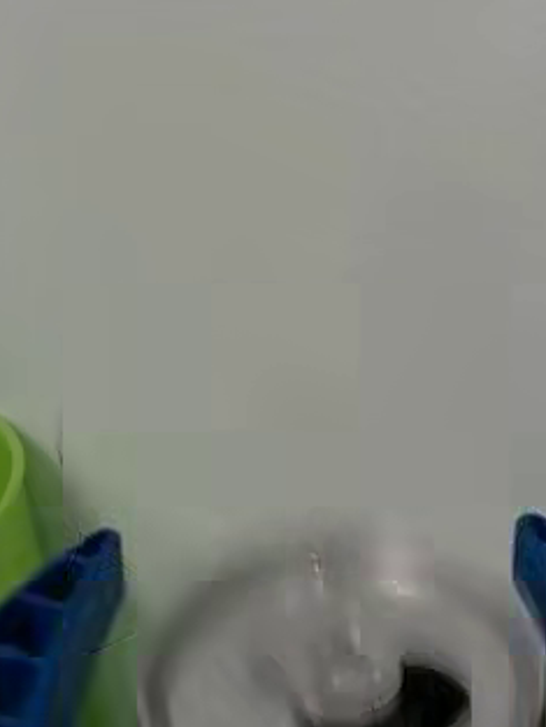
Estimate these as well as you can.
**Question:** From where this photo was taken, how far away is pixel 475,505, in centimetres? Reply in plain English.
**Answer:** Roughly 27.1 cm.

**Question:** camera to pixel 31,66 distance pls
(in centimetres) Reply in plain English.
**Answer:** Close to 30.3 cm.

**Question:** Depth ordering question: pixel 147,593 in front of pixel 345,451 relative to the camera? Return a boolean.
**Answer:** False

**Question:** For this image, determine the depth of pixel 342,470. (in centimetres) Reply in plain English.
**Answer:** Depth: 29.7 cm.

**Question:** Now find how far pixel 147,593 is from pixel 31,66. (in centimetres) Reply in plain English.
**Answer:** Just about 21.8 cm.

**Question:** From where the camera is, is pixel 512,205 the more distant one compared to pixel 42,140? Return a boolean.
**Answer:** False

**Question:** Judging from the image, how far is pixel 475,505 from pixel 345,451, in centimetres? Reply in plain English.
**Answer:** Roughly 4.5 cm.

